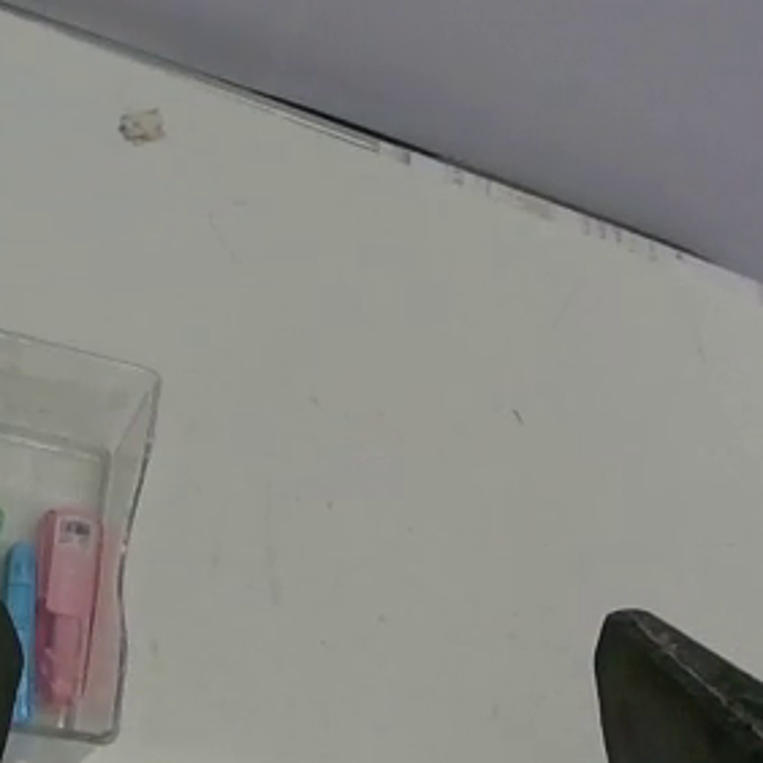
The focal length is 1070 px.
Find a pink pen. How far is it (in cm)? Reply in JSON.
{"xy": [69, 541], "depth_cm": 44.9}
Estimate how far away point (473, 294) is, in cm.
64.0
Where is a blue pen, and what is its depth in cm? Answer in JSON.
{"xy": [20, 560], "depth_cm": 43.4}
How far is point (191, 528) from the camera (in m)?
0.493
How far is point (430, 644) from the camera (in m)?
0.514
